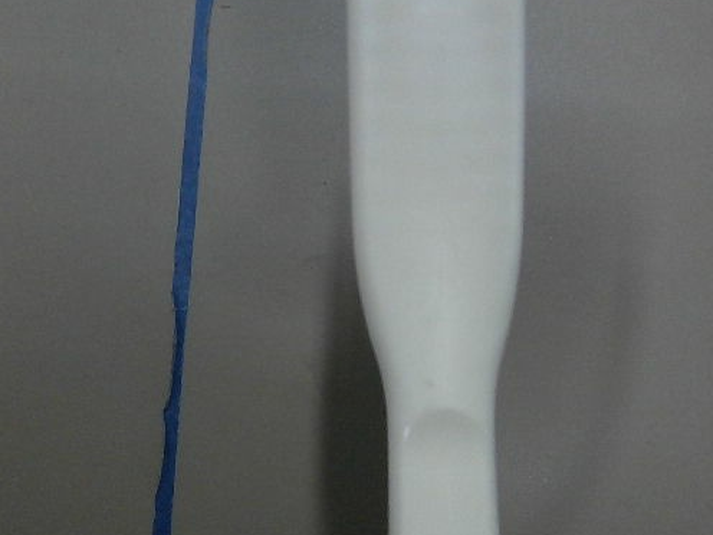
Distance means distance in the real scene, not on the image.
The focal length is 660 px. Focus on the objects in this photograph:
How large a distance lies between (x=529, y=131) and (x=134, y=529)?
30.3cm

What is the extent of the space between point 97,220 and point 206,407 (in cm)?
11.9

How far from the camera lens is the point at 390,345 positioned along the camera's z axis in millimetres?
143

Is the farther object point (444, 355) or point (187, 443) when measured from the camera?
point (187, 443)

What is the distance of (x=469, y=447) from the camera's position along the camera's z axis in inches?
5.42

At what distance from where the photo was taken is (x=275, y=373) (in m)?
0.361

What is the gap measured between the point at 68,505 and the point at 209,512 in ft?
0.257

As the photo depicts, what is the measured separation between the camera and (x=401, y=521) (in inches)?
5.44

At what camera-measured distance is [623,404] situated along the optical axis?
1.130 ft

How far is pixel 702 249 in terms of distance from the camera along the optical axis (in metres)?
0.343

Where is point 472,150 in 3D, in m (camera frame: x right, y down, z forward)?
(0.025, -0.025, 0.141)

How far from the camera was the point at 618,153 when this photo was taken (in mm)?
348

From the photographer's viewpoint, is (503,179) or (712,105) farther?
(712,105)

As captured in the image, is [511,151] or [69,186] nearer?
[511,151]

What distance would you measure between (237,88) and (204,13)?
4.5 centimetres

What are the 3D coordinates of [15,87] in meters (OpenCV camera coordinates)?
(-0.190, -0.100, 0.378)

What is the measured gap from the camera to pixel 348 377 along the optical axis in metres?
0.357

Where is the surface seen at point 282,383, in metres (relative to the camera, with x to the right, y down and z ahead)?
(-0.040, 0.063, 0.360)

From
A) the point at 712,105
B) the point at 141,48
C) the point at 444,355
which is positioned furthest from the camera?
the point at 141,48

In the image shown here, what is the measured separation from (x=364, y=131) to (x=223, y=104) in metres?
0.239

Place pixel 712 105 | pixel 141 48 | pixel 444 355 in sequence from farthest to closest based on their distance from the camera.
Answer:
pixel 141 48 → pixel 712 105 → pixel 444 355

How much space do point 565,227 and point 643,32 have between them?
111mm

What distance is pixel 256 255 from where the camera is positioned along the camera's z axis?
36.4cm
